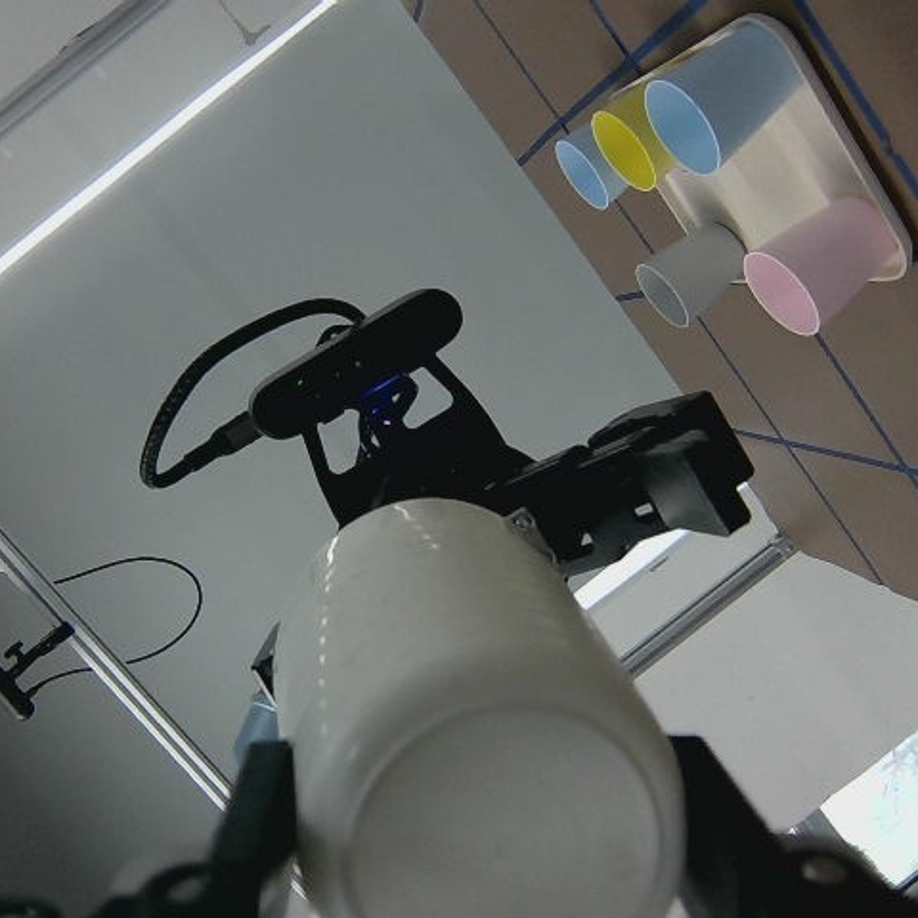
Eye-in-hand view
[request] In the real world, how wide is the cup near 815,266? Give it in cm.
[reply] Roughly 6.6 centimeters.
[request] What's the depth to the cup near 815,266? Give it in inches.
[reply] Roughly 24.3 inches.
